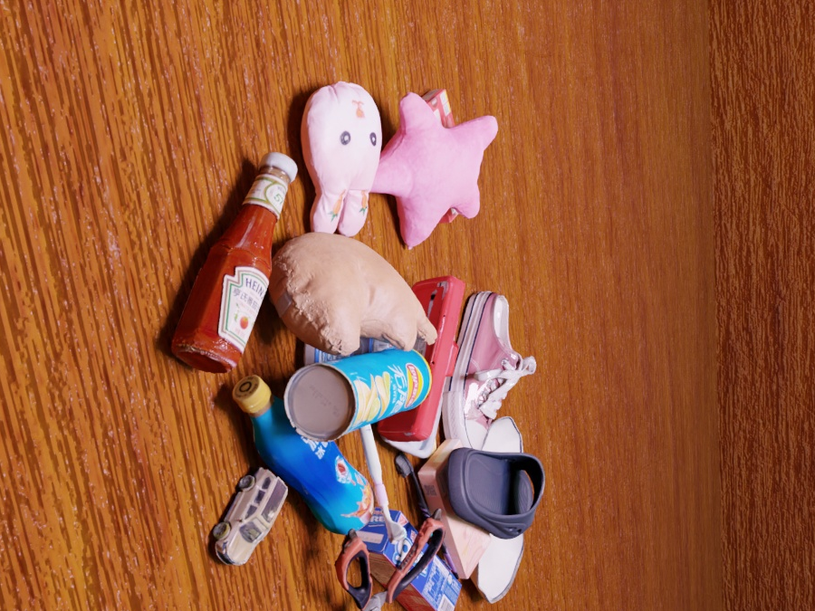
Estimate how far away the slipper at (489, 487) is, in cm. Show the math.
Edges: (446, 488), (544, 488)
Actual span parallel to the image plane ≈ 12.7 cm
Span in pixels = 544 - 446 = 98 px
Focal length ≈ 830 px
Distance = focal length × actual span / span in pixels = 830 × 12.7 / 98 = 107.6 cm
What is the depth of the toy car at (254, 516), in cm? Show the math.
Edges: (272, 472), (222, 562)
Actual span parallel to the image plane ≈ 9.5 cm
Span in pixels = √((272 - 222)² + (562 - 472)²) = 103 px
Distance = focal length × actual span / span in pixels = 830 × 9.5 / 103 = 76.6 cm
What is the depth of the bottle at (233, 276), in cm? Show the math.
Edges: (283, 153), (198, 369)
Actual span parallel to the image plane ≈ 20.1 cm
Span in pixels = √((283 - 198)² + (369 - 153)²) = 232 px
Distance = focal length × actual span / span in pixels = 830 × 20.1 / 232 = 71.9 cm
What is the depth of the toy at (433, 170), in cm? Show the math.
Edges: (440, 117), (404, 242)
Actual span parallel to the image plane ≈ 15.2 cm
Span in pixels = √((440 - 404)² + (242 - 117)²) = 130 px
Distance = focal length × actual span / span in pixels = 830 × 15.2 / 130 = 97.0 cm
